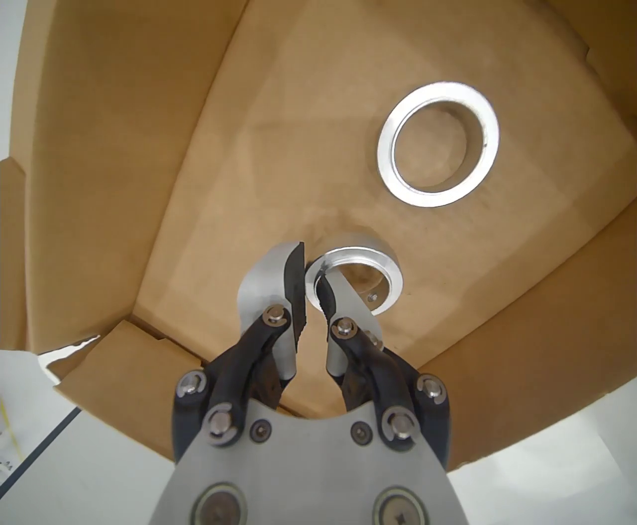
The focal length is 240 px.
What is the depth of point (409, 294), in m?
0.14
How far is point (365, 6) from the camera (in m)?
0.09
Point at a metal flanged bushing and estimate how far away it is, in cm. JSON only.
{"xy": [465, 103], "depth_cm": 9.0}
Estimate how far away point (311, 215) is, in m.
0.13
